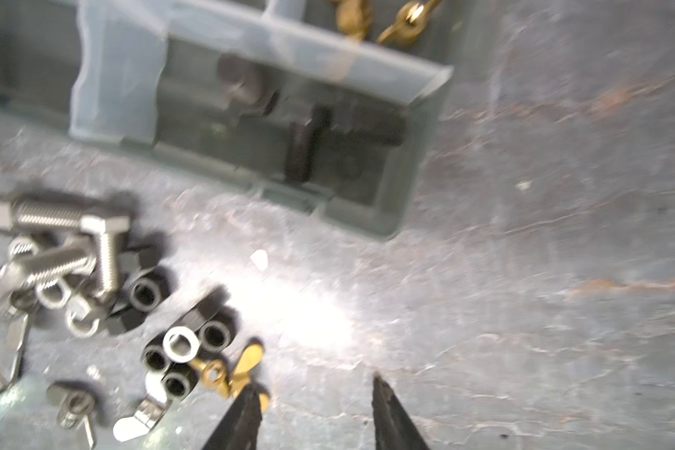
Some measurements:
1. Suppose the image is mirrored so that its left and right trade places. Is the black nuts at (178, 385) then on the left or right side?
right
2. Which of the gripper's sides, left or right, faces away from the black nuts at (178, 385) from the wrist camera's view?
right
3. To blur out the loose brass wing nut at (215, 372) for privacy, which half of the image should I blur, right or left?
left
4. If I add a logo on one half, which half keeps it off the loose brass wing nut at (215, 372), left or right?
right
